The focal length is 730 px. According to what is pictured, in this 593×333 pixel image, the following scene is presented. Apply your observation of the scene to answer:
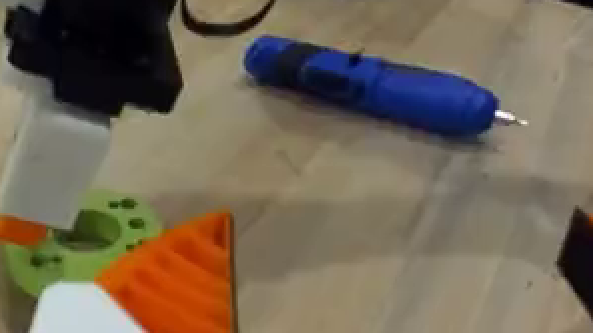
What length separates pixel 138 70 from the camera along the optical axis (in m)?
0.281

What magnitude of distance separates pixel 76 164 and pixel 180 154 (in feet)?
0.689

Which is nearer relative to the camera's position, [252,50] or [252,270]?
[252,270]

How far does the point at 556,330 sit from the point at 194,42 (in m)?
0.396

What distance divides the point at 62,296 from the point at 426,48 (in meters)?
0.645

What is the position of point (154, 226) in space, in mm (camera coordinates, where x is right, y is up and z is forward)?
(-81, -34, 409)

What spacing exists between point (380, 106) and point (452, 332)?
22.5 cm

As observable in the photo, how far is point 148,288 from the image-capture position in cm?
12.6

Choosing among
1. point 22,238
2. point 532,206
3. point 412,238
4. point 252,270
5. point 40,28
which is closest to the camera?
point 40,28

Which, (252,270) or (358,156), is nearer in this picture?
(252,270)

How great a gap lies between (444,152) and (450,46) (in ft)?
0.676

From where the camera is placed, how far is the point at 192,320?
0.121 meters

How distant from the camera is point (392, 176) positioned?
52.6 cm

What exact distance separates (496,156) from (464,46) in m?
0.204

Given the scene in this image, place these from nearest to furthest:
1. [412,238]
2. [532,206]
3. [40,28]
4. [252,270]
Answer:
[40,28]
[252,270]
[412,238]
[532,206]

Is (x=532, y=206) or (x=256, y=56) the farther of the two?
(x=256, y=56)

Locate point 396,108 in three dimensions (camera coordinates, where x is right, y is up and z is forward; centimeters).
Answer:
(7.7, 4.5, 57.9)

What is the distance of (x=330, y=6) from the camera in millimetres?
780

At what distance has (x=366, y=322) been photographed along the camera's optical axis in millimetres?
401

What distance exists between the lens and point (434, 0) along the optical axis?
84.2 centimetres

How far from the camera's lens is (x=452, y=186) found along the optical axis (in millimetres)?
528

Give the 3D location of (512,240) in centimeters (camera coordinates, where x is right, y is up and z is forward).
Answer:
(14.0, -4.9, 48.7)

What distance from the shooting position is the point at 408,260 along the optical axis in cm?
45.2
